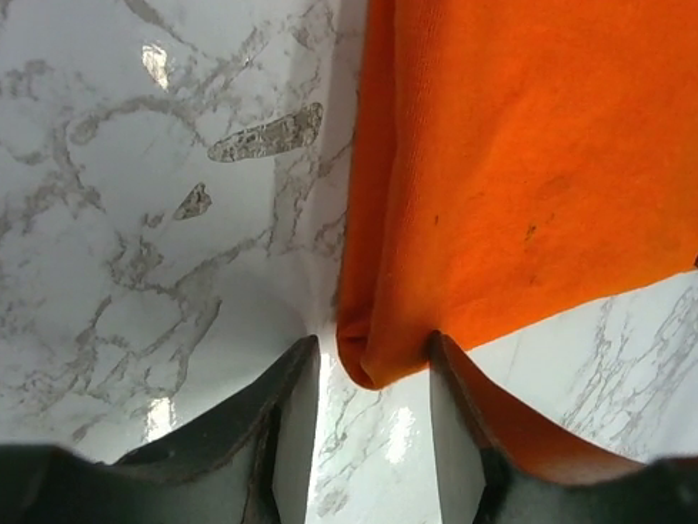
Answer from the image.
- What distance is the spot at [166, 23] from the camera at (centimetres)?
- 10.0 cm
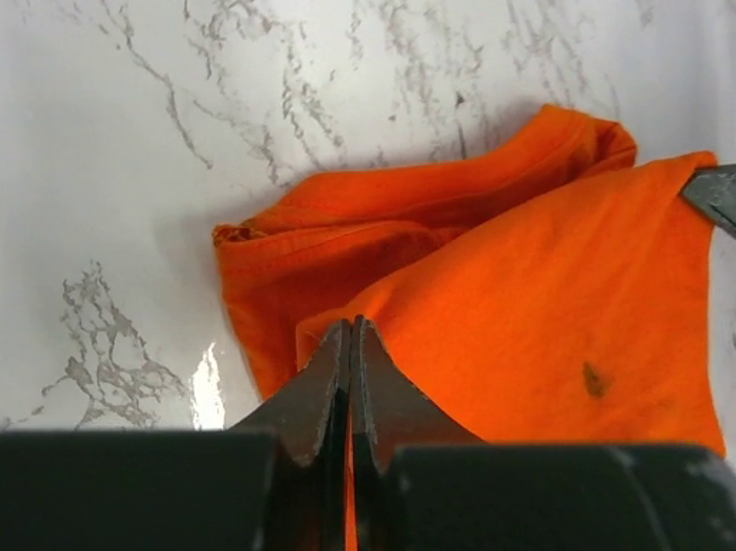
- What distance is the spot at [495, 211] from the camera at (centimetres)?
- 22.8 cm
